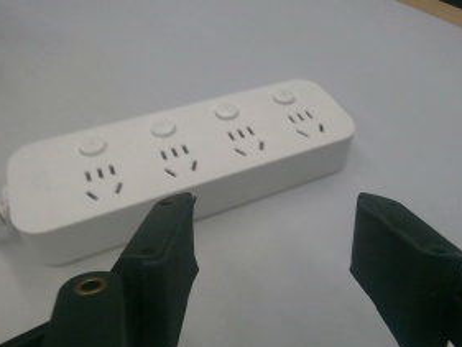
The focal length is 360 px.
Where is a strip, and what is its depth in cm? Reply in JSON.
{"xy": [183, 161], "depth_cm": 20.1}
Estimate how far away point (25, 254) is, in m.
0.197
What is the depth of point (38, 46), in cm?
33.3
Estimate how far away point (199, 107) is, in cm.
23.3
